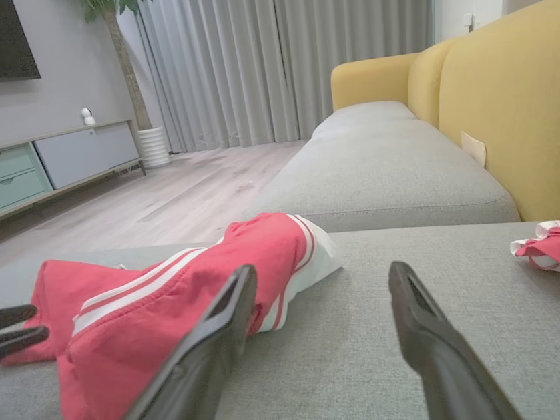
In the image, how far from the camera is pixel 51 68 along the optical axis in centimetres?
279.0

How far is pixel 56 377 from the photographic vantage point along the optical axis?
0.857 ft

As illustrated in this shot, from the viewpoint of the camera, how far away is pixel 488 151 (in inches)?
30.86

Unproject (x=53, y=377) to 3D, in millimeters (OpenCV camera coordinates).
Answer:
(-180, 133, 262)

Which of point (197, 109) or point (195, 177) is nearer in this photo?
point (195, 177)

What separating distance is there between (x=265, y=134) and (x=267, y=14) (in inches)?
46.44

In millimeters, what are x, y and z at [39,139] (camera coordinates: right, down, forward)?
(-1496, -431, 2251)

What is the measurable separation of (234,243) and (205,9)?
4057 millimetres

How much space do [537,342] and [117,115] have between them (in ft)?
12.508

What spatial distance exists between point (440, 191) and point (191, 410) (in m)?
0.635

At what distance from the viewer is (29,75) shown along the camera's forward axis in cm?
250.0

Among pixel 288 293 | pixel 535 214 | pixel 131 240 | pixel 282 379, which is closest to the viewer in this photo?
pixel 282 379

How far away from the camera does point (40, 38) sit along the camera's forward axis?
2702 mm

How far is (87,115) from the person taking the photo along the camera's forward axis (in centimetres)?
307.2

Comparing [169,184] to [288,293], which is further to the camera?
[169,184]

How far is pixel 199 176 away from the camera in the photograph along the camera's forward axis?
279.8cm

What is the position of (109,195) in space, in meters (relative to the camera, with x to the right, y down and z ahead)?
(-1.284, -0.098, 2.667)

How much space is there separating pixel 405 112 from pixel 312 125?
1.986 m

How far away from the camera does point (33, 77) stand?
2.526 m

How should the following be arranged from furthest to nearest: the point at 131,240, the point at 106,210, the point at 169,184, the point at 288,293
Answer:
the point at 169,184, the point at 106,210, the point at 131,240, the point at 288,293

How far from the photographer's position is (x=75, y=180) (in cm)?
248.6

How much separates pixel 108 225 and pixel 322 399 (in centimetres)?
201.2

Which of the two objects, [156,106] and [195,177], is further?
[156,106]
